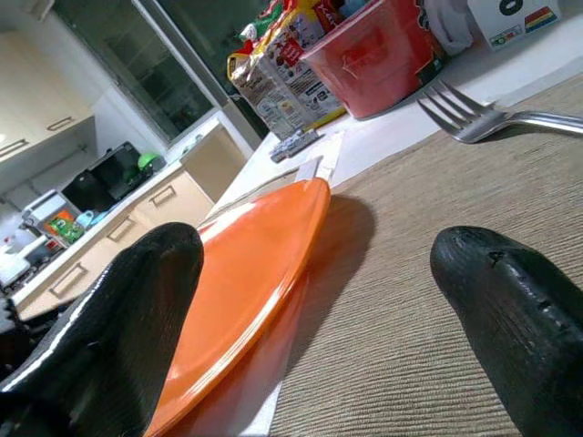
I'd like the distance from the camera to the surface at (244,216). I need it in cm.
31 centimetres
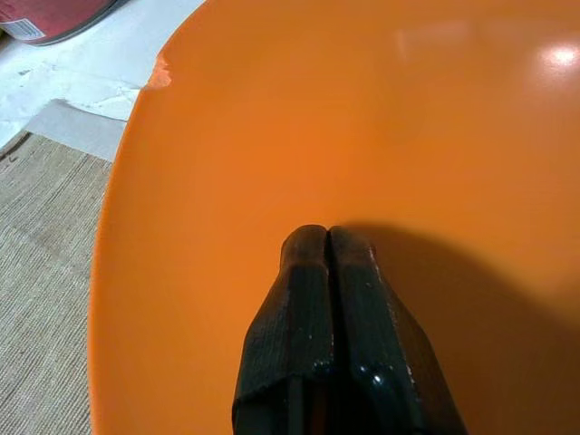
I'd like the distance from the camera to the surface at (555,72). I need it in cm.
11 centimetres
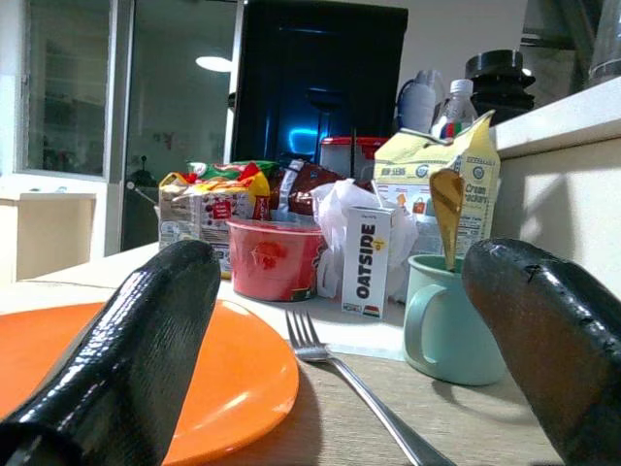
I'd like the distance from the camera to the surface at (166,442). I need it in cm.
7 centimetres
